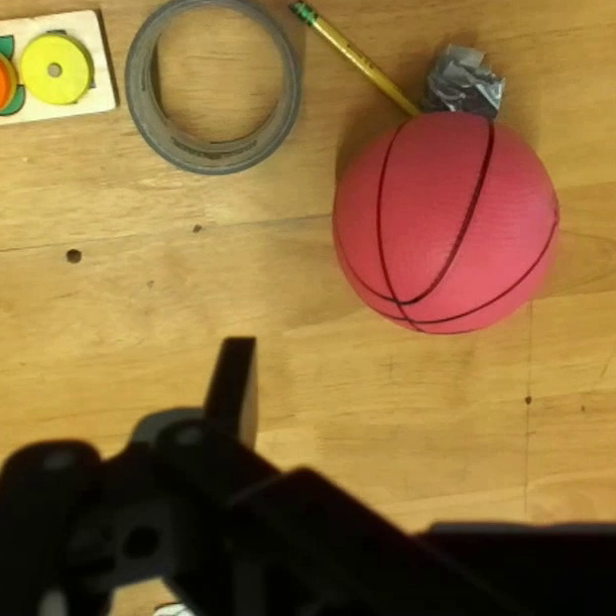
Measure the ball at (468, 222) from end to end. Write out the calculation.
Actual span: about 11.3 cm
Endpoints: (332, 222), (557, 222)
Span in pixels = 557 - 332 = 225 px
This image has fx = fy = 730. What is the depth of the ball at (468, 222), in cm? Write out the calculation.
Depth = focal length * actual span / span in pixels = 730 * 11.3 / 225 = 36.7 cm
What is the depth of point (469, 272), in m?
0.344
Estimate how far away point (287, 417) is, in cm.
50.5
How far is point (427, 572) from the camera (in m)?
0.079
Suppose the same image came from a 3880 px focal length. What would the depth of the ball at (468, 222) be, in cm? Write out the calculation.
Depth = focal length * actual span / span in pixels = 3880 * 11.3 / 225 = 194.9 cm
